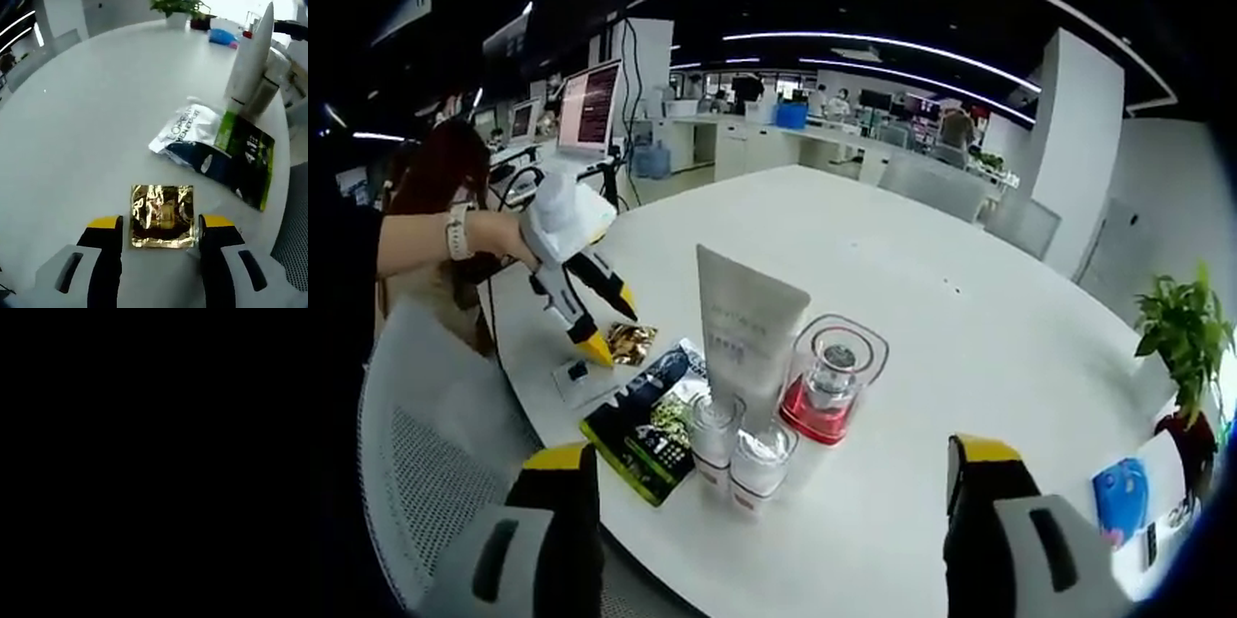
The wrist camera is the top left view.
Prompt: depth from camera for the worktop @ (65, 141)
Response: 17.1cm

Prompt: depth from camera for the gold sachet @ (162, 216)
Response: 12.0cm

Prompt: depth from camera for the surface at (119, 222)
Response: 9.0cm

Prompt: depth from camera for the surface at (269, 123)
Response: 17.2cm

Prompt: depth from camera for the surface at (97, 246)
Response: 6.3cm

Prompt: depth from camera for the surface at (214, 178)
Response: 13.3cm

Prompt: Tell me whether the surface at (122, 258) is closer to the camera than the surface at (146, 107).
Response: yes

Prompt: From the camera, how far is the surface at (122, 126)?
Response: 17.6cm

